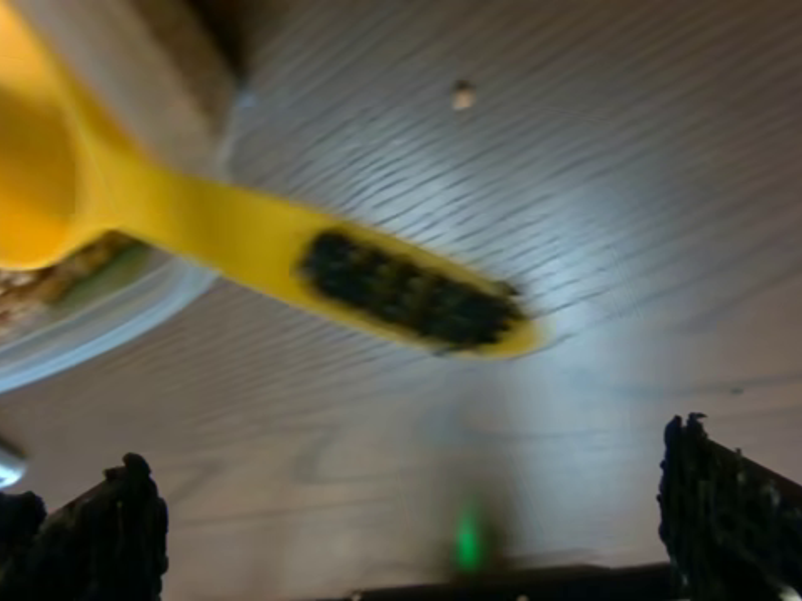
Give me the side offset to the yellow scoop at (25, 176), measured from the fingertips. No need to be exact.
Left: 9 cm
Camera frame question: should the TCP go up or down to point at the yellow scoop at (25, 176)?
Up
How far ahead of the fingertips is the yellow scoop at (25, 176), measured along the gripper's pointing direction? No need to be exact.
6 cm
